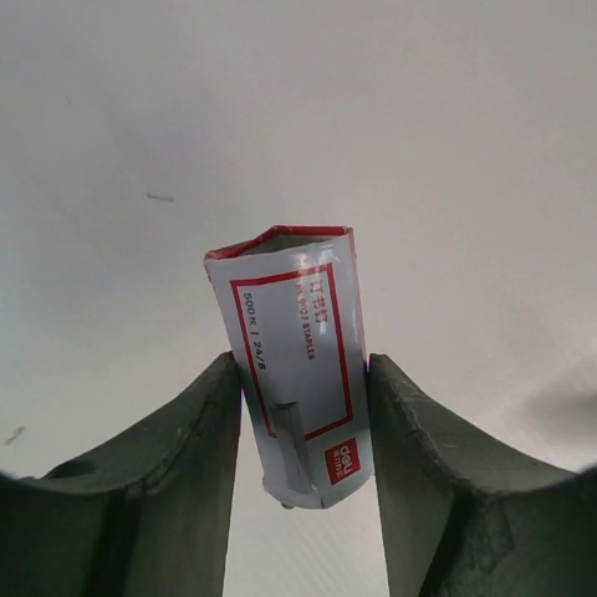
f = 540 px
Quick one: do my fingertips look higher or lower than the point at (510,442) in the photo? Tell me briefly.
In the photo, the fingertips appear higher than the point at (510,442).
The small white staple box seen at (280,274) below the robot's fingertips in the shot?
No.
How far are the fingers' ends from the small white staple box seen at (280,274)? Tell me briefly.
Around 35 mm to the small white staple box.
